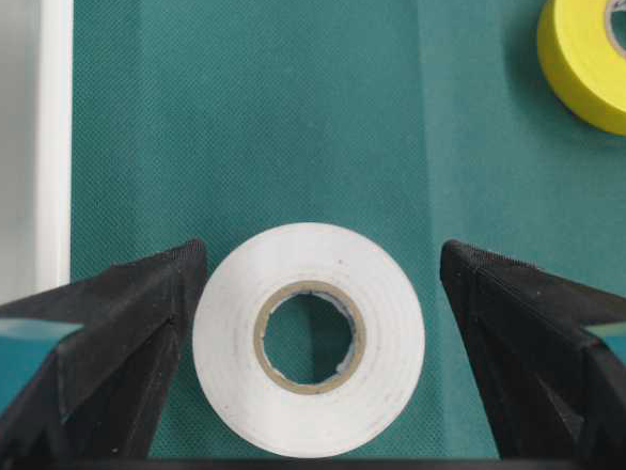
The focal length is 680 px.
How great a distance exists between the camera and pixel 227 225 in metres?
0.24

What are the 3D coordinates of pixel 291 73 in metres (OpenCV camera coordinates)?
(-0.008, -0.061, 0.256)

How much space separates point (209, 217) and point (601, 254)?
145 millimetres

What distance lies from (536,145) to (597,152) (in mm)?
24

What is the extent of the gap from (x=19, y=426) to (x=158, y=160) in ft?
0.54

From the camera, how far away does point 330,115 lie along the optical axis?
0.833 feet

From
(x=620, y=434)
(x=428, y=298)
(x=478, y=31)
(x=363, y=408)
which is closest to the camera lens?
(x=620, y=434)

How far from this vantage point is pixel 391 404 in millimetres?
218

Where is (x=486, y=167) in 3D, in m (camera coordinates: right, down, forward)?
(0.065, -0.025, 0.255)

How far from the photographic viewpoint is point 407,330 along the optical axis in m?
0.22

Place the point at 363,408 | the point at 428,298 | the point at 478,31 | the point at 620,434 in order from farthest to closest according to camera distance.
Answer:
1. the point at 478,31
2. the point at 428,298
3. the point at 363,408
4. the point at 620,434

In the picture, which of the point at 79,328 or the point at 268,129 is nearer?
the point at 79,328

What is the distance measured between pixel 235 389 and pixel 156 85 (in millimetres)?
115

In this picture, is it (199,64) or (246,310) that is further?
(199,64)

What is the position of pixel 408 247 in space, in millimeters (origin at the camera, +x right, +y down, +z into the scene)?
(35, 4, 247)

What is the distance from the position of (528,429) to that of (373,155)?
14.5 centimetres

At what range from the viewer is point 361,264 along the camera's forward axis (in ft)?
0.74

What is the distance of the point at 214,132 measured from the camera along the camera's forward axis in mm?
249

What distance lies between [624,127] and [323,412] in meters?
0.15

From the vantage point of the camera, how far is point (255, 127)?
251 mm

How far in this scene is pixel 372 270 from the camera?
22.6cm

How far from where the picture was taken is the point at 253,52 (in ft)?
0.84

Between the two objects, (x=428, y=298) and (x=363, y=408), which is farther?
(x=428, y=298)
